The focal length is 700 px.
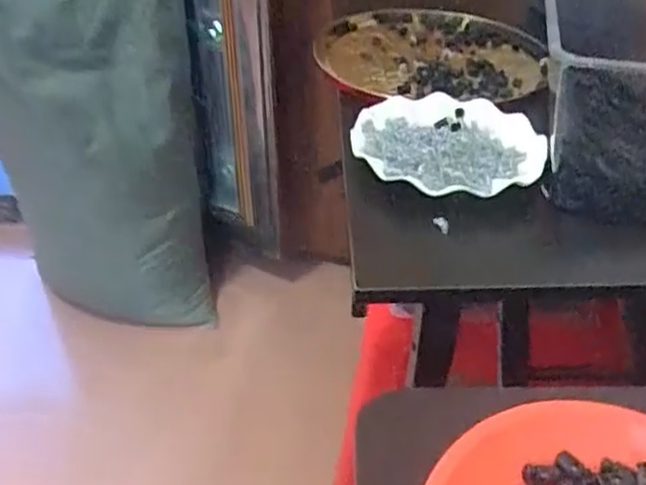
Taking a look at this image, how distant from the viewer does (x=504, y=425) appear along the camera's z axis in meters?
0.390

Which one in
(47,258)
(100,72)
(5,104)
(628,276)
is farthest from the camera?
(47,258)

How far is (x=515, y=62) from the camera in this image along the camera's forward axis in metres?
0.909

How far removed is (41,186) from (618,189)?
1221 millimetres

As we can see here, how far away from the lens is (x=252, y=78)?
1.466 metres

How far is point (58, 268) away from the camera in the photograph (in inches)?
70.06

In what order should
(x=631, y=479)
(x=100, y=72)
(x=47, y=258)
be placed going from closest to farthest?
(x=631, y=479) < (x=100, y=72) < (x=47, y=258)

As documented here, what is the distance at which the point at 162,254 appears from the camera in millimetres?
1614

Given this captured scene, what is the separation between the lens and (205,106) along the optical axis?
5.089 ft

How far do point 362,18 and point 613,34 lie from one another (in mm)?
336

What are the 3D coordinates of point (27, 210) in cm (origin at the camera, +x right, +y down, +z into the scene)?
(-66.4, -7.2, 164.6)

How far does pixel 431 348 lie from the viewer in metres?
0.634

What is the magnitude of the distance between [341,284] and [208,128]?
50.3 centimetres

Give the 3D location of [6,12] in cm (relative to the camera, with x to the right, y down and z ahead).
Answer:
(-50.2, -36.8, 116.4)

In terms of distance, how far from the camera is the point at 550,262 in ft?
2.221

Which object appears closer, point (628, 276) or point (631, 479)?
point (631, 479)

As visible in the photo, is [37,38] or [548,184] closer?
[548,184]

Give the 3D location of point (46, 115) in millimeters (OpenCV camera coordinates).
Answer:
(-478, -220, 1260)

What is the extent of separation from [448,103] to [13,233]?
1.442 metres

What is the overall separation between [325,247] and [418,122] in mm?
1040

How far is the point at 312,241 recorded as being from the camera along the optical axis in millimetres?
1745

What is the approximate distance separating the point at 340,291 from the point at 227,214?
34.0 cm
